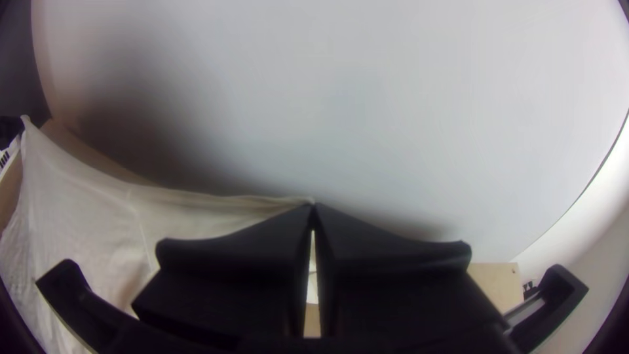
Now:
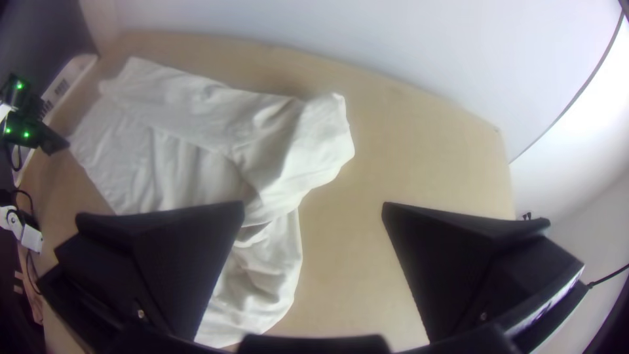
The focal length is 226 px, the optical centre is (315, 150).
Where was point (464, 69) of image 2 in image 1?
[470, 189]
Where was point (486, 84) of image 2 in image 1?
[498, 199]
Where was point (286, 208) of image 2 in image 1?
out of view
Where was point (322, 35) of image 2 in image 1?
[237, 155]
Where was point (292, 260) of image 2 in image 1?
out of view
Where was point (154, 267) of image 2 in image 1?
on the gripper
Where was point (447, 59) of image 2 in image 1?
[447, 180]
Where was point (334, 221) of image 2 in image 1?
out of view
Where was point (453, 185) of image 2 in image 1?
out of view
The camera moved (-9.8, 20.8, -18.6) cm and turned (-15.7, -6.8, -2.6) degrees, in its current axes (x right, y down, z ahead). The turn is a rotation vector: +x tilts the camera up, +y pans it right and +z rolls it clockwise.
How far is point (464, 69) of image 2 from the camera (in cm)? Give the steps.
Match in image 1: (470, 189)
Lens distortion: too large to triangulate
Estimated depth ≈ 46.6 cm
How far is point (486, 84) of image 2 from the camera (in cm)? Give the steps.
Match in image 1: (498, 199)
Lens distortion: too large to triangulate
Estimated depth ≈ 46.7 cm
